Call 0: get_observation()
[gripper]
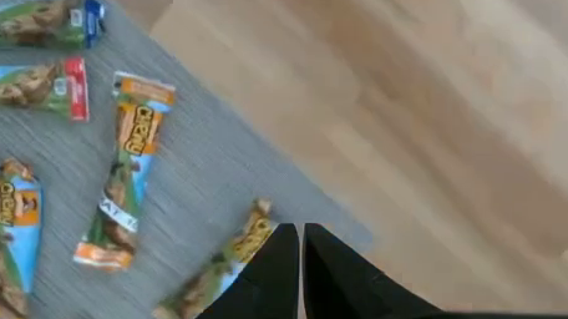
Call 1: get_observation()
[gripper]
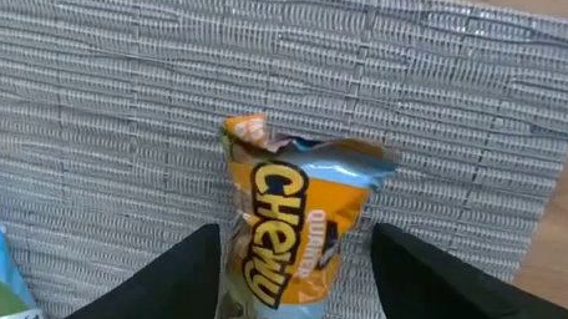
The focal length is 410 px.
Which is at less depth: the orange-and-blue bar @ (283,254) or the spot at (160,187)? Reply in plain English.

The nearer one is the orange-and-blue bar @ (283,254).

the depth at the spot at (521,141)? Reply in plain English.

Roughly 100 millimetres.

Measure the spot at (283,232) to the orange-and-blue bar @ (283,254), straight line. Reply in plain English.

5 millimetres

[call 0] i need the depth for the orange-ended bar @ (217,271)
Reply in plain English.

Estimated at 280 millimetres.

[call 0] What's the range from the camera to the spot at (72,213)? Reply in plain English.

The spot at (72,213) sits about 298 millimetres away.

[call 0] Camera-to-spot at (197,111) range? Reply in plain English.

Close to 281 millimetres.

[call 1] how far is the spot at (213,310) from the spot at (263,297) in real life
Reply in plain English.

12 millimetres or so.

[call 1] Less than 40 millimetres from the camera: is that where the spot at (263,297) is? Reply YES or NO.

NO.

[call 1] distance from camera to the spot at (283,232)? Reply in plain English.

Approximately 88 millimetres.

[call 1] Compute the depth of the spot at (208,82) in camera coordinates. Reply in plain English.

The depth is 101 millimetres.

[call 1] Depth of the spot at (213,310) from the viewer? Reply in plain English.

The camera is 92 millimetres from the spot at (213,310).

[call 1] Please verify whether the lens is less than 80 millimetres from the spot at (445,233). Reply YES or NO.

NO.

